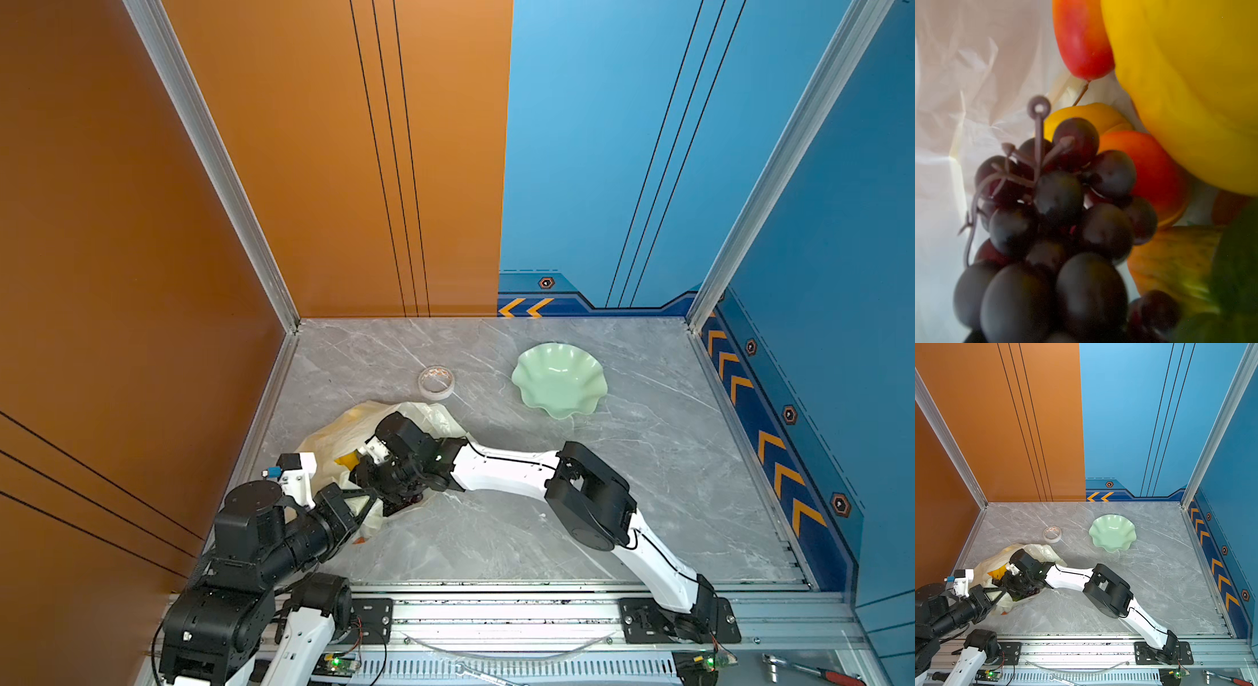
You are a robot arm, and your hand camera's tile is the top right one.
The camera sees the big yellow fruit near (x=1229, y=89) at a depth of 0.055 meters.
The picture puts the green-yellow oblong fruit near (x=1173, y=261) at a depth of 0.105 meters.
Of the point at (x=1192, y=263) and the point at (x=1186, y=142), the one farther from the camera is the point at (x=1192, y=263).
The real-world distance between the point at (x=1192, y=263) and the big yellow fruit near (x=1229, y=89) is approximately 0.075 meters.
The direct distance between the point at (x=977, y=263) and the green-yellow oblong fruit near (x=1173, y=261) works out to 0.091 meters.
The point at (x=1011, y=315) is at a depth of 0.055 meters.
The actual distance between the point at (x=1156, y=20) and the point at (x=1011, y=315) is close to 0.089 meters.
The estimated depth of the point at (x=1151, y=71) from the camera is 0.066 meters.
